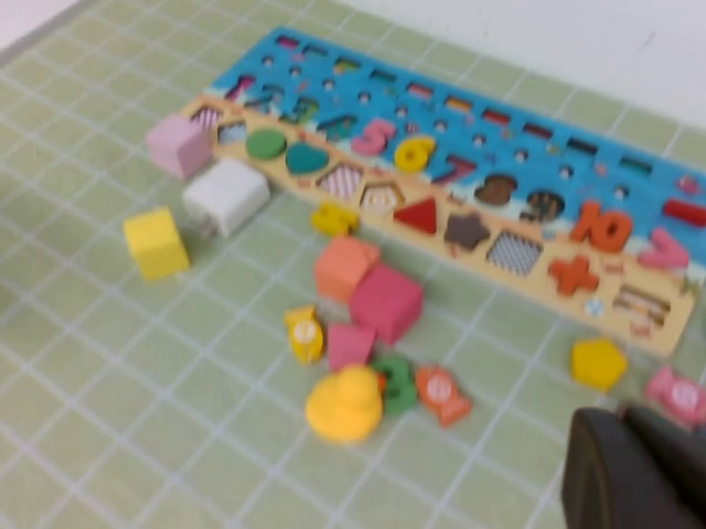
1. Need depth of the pentagon at pixel column 599, row 363 from the camera. I need it in cm. Roughly is fine.
43
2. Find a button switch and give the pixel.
Not in frame.
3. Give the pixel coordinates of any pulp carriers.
Not in frame.
